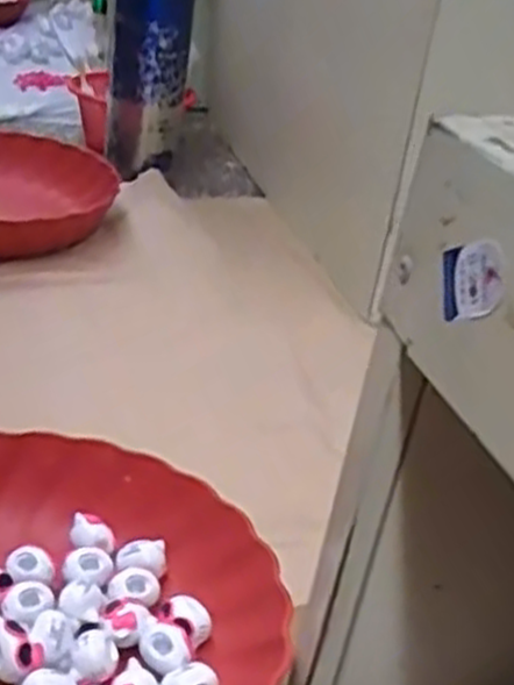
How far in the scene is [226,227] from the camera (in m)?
0.902

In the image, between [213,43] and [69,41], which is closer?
[213,43]

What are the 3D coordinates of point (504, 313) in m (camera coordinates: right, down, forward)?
(0.062, -0.007, 0.237)

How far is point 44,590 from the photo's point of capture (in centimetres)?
43.7

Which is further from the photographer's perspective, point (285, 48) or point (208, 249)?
point (285, 48)

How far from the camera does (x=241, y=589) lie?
0.448 metres

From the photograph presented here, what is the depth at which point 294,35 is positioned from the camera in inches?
48.31

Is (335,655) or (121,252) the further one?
(121,252)

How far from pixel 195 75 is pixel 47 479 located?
100.8 cm

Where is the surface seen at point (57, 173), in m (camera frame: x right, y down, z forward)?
(-0.216, -0.183, 0.986)

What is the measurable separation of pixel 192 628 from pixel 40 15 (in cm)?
172.4

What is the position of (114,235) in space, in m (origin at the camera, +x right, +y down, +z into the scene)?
(-0.141, -0.106, 0.902)

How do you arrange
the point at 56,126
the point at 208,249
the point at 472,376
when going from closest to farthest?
the point at 472,376 < the point at 208,249 < the point at 56,126

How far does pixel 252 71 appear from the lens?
53.53 inches

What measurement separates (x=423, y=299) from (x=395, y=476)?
7.0cm

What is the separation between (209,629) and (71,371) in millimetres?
409

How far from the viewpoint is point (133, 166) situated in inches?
41.69

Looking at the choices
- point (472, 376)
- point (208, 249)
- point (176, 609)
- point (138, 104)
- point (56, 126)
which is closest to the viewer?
point (472, 376)

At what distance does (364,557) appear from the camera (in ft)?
1.101

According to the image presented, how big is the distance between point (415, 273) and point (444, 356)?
33mm

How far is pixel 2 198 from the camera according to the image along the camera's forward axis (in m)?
0.973

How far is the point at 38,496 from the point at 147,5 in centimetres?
63.4

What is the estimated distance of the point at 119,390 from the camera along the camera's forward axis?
83.2 cm
